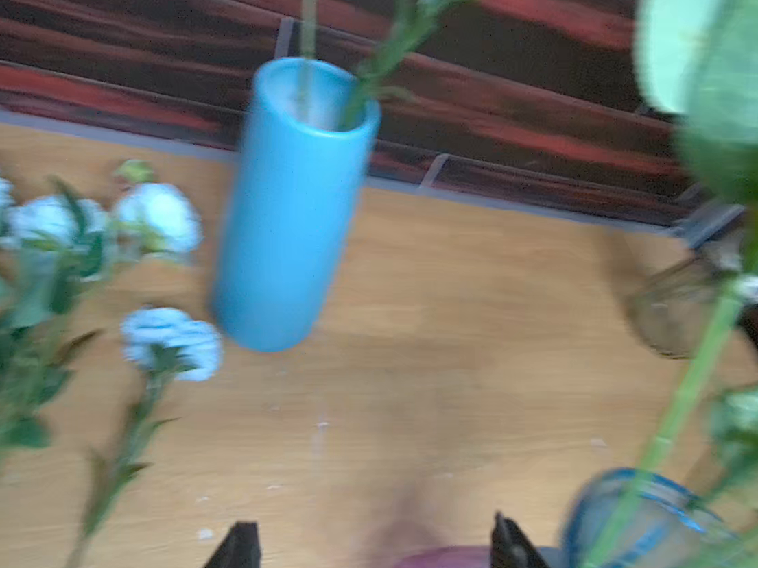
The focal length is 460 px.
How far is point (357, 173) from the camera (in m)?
0.290
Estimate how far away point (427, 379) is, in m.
0.442
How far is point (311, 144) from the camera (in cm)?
25.8
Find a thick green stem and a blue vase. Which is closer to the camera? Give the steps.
Thick green stem: pixel (22, 388), depth: about 31.5 cm
Blue vase: pixel (301, 159), depth: about 26.4 cm
Comparison: 26.4 < 31.5
Closer to the camera: blue vase
